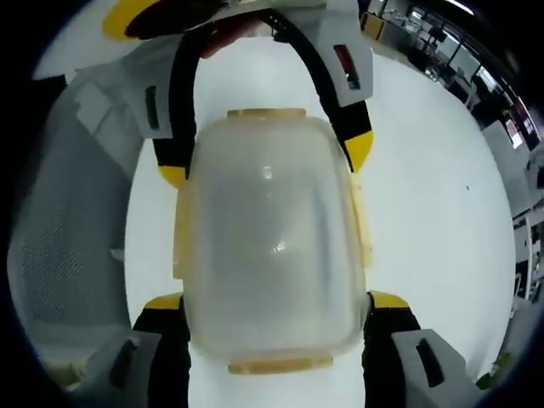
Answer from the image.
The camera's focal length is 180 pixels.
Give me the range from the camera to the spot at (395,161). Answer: around 20.5 cm
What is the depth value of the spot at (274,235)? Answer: around 13.9 cm
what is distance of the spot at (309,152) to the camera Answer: around 16.0 cm
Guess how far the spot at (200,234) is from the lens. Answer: around 13.6 cm
